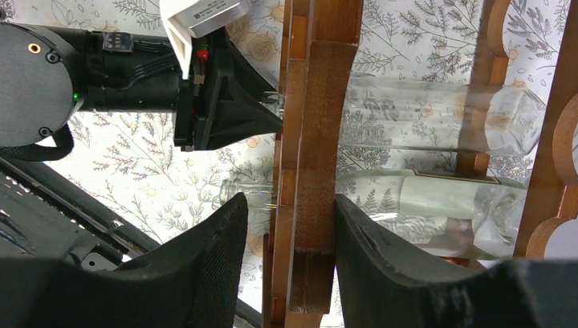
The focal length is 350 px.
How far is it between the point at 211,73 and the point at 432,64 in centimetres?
25.2

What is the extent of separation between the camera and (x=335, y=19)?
10.8cm

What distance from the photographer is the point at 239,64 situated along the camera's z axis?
0.992 feet

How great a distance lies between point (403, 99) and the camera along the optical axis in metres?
0.38

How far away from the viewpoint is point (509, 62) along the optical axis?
0.38m

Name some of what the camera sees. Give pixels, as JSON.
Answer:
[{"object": "clear glass wine bottle", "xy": [429, 117]}]

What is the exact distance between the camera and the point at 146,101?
0.25m

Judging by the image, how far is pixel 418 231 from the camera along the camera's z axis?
35.8cm

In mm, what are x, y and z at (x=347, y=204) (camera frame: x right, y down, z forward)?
(21, 15, 125)

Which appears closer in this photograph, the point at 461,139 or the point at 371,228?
the point at 371,228

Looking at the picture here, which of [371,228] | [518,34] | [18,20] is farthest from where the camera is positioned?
[518,34]

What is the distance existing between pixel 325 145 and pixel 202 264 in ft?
0.23

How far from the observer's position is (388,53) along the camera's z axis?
14.42 inches

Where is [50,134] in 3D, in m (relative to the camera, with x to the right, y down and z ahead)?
(-0.121, -0.015, 0.175)

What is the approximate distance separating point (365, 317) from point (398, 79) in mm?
336

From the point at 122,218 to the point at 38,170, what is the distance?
0.327ft

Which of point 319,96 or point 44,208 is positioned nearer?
point 319,96

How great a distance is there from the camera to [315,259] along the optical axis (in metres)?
0.14
